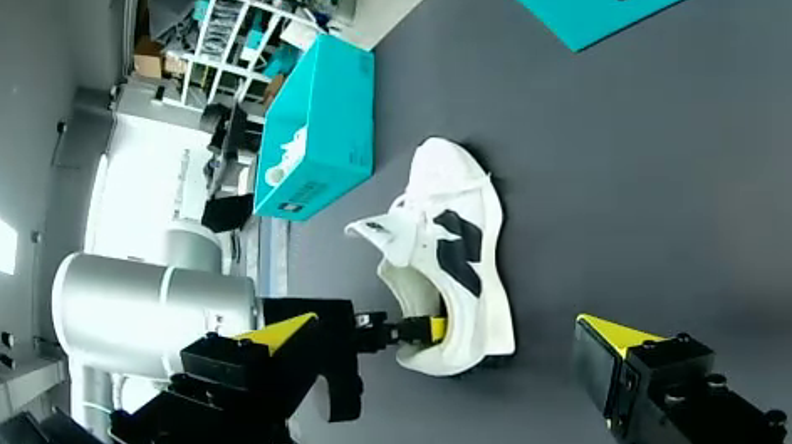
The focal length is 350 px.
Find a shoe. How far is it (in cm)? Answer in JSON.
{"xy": [435, 240], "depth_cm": 36.3}
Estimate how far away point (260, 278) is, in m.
1.181
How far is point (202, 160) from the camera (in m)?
3.697
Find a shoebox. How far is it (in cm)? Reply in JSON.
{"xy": [328, 98], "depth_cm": 61.7}
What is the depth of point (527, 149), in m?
0.398
